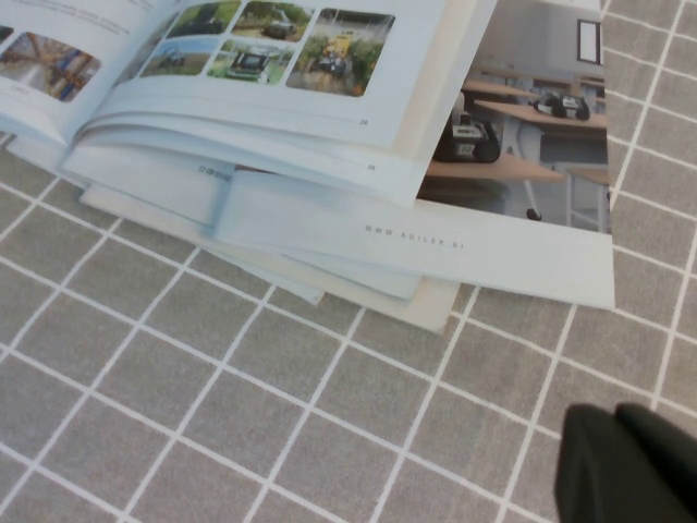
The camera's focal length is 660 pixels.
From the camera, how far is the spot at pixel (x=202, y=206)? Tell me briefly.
Roughly 36.3 centimetres from the viewpoint.
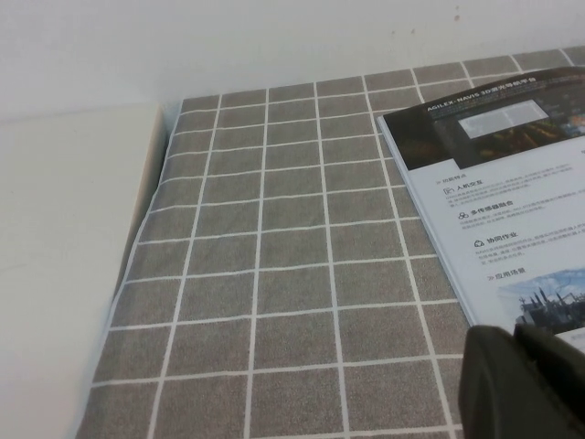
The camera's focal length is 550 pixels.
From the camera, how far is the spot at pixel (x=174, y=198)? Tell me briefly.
Roughly 44.4 centimetres from the viewpoint.
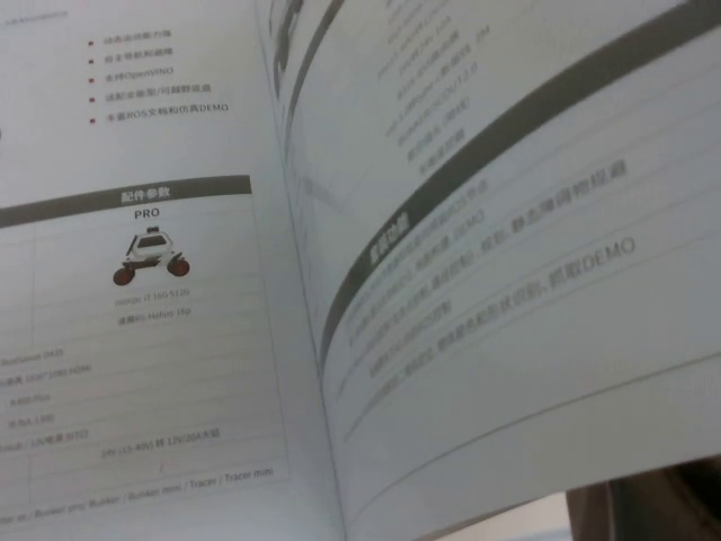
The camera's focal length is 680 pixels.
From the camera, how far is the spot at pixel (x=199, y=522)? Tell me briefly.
Roughly 24.3 centimetres from the viewpoint.
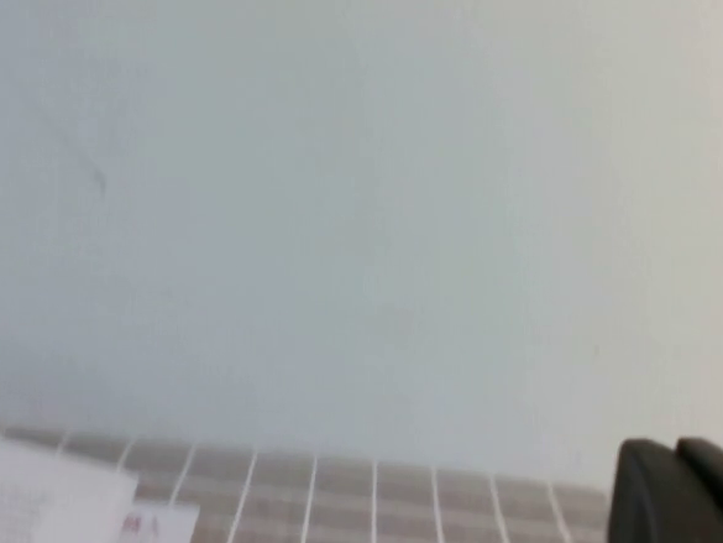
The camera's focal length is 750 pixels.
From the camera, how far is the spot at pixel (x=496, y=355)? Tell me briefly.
Roughly 55.1 centimetres from the viewpoint.
